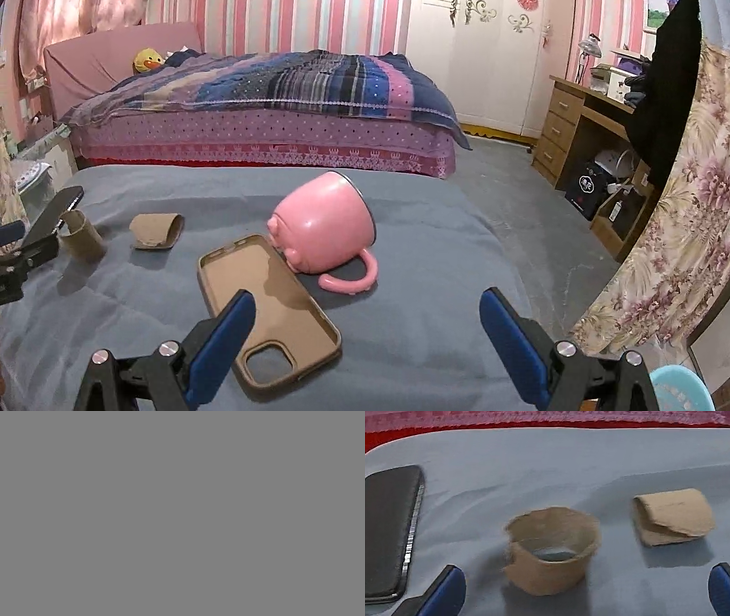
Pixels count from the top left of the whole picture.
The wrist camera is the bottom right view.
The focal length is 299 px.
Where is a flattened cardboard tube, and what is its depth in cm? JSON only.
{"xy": [673, 516], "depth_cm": 21.5}
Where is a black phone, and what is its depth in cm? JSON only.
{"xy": [378, 540], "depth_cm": 20.2}
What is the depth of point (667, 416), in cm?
98.8
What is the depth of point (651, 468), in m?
0.283
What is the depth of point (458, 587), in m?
0.099
